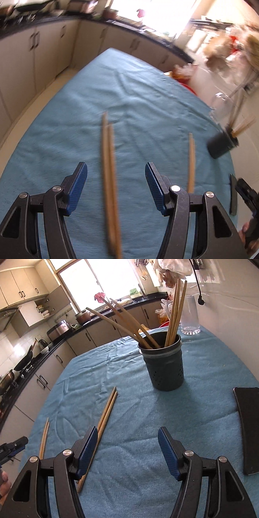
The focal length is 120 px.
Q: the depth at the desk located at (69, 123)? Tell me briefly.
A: Roughly 183mm.
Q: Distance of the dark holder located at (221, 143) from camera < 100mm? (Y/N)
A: N.
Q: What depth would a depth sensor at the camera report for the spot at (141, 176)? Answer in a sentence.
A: I'd estimate 189mm.
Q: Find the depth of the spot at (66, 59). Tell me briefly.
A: Somewhere near 1207mm.
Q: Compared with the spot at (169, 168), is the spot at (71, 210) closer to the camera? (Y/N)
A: Y.
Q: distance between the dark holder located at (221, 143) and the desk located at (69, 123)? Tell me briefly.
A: Looks like 406mm.
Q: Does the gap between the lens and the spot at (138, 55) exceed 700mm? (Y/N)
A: Y.
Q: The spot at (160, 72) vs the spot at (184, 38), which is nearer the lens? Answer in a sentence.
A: The spot at (160, 72) is nearer.
